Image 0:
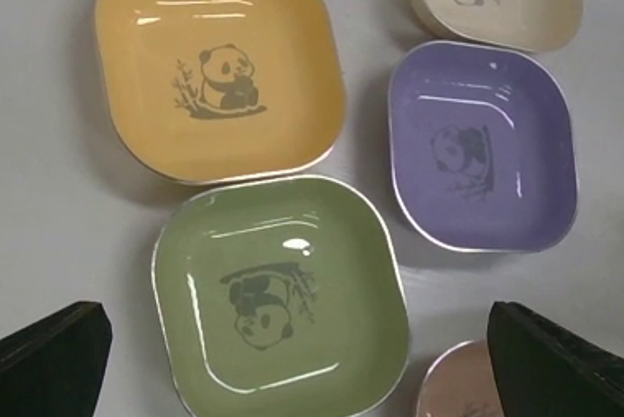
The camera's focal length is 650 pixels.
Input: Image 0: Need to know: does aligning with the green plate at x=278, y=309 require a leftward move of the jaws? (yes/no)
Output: Yes.
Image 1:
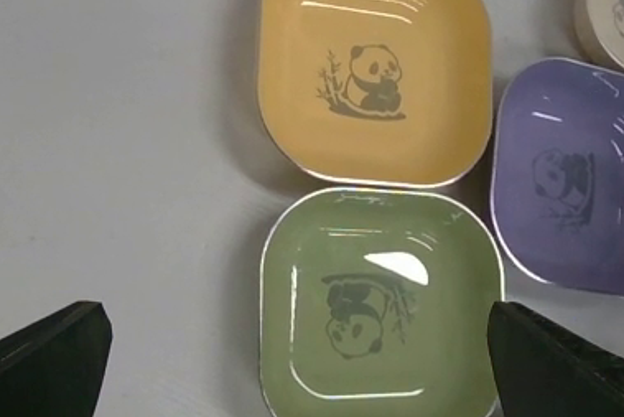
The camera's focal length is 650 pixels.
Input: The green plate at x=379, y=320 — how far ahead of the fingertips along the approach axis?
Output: 0.124 m or so.
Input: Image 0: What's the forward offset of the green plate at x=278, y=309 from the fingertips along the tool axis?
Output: 0.136 m more.
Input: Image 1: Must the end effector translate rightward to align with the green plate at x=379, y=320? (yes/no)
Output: Yes.
